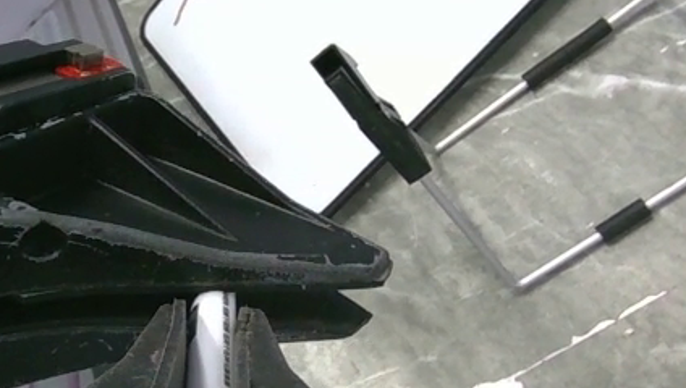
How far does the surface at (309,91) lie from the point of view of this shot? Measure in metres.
Roughly 0.509 m

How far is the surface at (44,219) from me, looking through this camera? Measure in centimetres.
Roughly 12.9 cm

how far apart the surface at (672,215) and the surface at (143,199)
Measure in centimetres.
Roughly 30.2 cm

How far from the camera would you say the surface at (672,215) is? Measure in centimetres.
Roughly 37.9 cm

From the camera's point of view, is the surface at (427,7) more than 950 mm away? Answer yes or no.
No

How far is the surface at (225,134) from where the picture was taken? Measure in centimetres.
Roughly 53.0 cm

